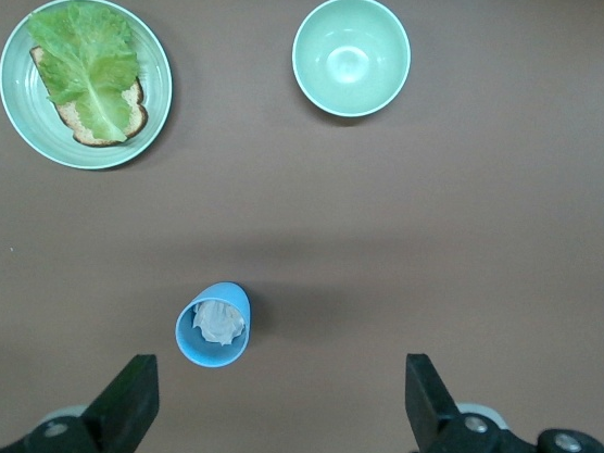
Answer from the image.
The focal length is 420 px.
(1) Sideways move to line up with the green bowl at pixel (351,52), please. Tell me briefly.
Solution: Roughly 61 millimetres to the right.
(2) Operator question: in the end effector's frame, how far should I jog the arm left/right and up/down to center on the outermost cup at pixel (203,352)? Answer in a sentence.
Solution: The sideways and vertical offset from the gripper's axis to the outermost cup at pixel (203,352) is 112 millimetres to the left and 135 millimetres down.
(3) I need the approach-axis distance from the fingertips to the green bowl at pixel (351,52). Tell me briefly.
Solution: Looks like 372 millimetres.
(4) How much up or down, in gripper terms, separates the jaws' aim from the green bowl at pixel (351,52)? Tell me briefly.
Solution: 217 millimetres up relative to the gripper axis.
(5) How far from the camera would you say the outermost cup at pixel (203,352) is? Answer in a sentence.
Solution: The outermost cup at pixel (203,352) sits about 483 millimetres away.
